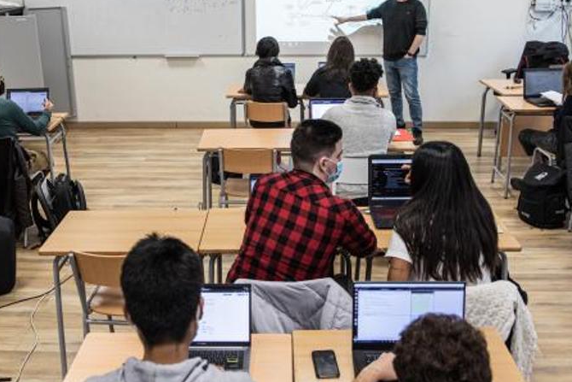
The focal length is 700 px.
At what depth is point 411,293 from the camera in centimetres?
227

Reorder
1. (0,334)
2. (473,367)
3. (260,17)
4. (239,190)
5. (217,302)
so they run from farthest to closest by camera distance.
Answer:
(260,17)
(239,190)
(0,334)
(217,302)
(473,367)

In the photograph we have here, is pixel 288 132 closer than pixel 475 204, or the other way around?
pixel 475 204

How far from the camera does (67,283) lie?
4.60 meters

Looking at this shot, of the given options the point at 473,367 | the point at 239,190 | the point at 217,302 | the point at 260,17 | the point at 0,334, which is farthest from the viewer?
the point at 260,17

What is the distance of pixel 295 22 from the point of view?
8.00 meters

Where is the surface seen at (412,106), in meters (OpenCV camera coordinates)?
(1.40, -0.93, 7.68)

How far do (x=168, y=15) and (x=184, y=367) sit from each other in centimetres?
701

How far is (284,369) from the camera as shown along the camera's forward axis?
2.28 metres

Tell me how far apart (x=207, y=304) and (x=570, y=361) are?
91.1 inches

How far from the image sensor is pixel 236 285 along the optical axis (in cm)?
240

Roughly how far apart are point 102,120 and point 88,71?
0.62 meters

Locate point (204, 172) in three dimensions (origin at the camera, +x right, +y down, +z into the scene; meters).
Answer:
(-0.63, -0.14, 5.31)

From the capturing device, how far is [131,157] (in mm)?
7320

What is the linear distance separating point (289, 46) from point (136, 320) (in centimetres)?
678

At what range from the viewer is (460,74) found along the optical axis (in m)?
8.11

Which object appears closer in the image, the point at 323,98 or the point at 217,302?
the point at 217,302

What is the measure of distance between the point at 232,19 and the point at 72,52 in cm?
196

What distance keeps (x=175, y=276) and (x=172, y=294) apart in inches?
1.6

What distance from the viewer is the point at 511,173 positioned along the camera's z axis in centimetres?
668

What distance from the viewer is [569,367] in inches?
145

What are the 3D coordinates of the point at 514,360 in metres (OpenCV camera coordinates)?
(0.80, 0.59, 2.46)
